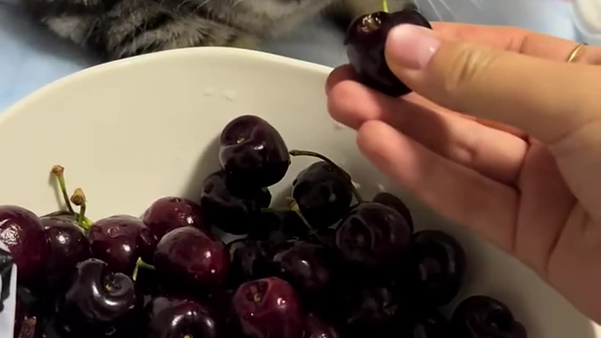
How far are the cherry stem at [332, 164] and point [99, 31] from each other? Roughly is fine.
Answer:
Approximately 15 centimeters.
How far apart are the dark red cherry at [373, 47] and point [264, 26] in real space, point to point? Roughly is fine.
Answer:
Approximately 18 centimeters.
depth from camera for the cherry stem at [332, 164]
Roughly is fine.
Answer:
Approximately 47 centimeters.
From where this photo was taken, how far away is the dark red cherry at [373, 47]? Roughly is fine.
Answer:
Approximately 41 centimeters.
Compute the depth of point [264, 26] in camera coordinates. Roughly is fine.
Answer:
Approximately 58 centimeters.
